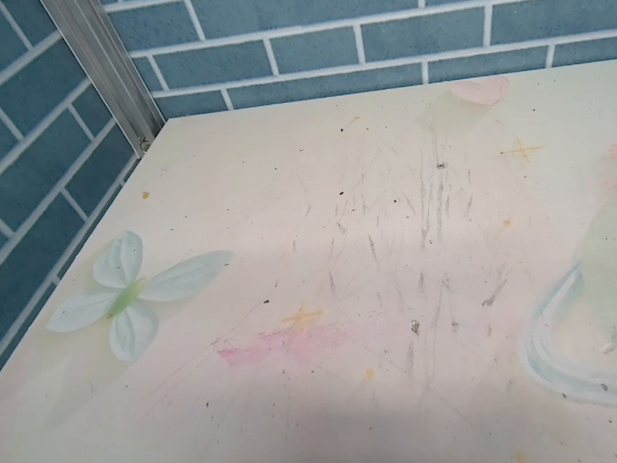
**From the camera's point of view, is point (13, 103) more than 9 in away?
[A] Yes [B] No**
[A]

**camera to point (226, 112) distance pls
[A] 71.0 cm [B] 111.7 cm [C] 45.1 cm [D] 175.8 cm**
[C]

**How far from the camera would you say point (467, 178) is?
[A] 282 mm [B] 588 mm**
[A]

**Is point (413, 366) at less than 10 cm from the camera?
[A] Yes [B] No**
[B]

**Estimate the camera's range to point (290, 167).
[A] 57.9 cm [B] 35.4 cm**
[B]

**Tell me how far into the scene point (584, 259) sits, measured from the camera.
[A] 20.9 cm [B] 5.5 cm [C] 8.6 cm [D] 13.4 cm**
[A]

